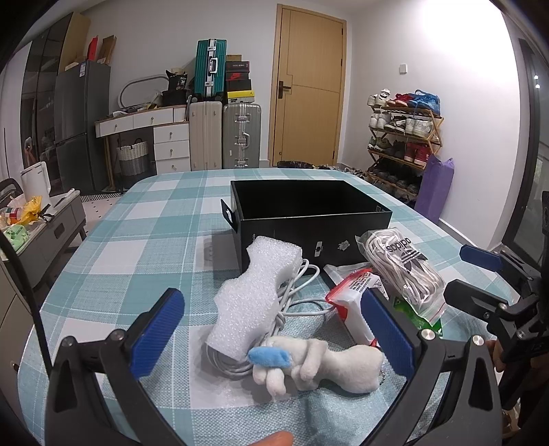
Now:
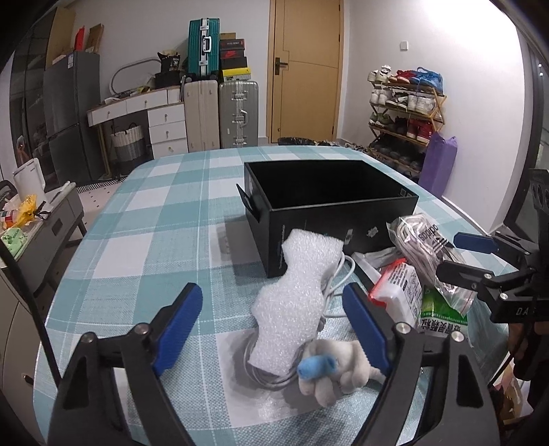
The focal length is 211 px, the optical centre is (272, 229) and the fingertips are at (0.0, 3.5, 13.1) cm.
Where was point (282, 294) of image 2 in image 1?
[241, 287]
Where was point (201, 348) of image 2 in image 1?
[175, 337]
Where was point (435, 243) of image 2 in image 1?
[405, 254]
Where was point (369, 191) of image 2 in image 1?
[345, 208]
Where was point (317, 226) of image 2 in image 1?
[285, 236]
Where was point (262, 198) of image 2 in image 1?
[238, 211]
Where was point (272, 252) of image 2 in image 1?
[244, 258]
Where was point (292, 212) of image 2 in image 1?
[262, 223]
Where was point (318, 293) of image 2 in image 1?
[272, 289]
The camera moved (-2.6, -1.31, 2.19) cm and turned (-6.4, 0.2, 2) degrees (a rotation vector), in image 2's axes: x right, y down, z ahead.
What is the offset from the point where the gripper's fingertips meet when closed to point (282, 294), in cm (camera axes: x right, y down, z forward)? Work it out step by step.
Match in image 1: (241, 287)
Lens distortion: small
With the camera's turn undone = (241, 287) rotated by (6.4, -0.2, -2) degrees = (243, 263)
Shift in x = 243 − 282 = -39 px
Pixels from centre = 243 − 272 = -29 px
Depth = (focal length × move right − pixels from centre × move ahead) / shift = (211 × (-2.6) − (-29) × 2.19) / (-39) = (-548.6 − (-63.51)) / (-39) = -485.09 / (-39) = 12.4 cm
Right of the camera = (x − centre x) × depth / focal length = (282 − 272) × 12.4 / 211 = 0.6 cm
Down from the camera = (y − centre y) × depth / focal length = (294 − 229) × 12.4 / 211 = 3.8 cm
From the fingertips = (right, down, depth) − fingertips = (0.6, 3.8, 12.4) − (0.0, 3.5, 13.1) = (0.6, 0.3, -0.7) cm
Would closing now pinch that exact spot? yes
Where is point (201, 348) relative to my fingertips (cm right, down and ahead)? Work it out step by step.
Match in image 1: (175, 337)
Lens distortion: large, but it has little effect on this depth
With the camera's turn undone = (175, 337) rotated by (6.4, -0.2, -2) degrees = (182, 312)
Shift in y = 312 − 348 = -36 px
Pixels from centre = 312 − 229 = 83 px
Depth = (focal length × move down − pixels from centre × move ahead) / shift = (211 × (-1.31) − 83 × 2.19) / (-36) = (-276.41 − 181.77) / (-36) = -458.18 / (-36) = 12.7 cm
Right of the camera ≈ -5.1 cm
Down from the camera ≈ 8.5 cm
From the fingertips = (right, down, depth) − fingertips = (-5.1, 8.5, 12.7) − (0.0, 3.5, 13.1) = (-5.1, 5.0, -0.4) cm
Would closing now pinch that exact spot? no
